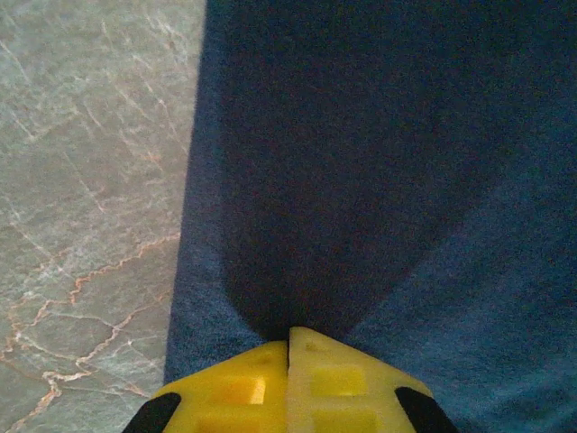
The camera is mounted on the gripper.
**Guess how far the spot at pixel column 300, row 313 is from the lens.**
Approx. 9.3 cm

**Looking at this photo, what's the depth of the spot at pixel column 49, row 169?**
Approx. 7.6 cm

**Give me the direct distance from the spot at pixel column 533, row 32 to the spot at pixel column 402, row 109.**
Approx. 2.7 cm

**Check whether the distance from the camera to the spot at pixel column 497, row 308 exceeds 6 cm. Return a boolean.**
True

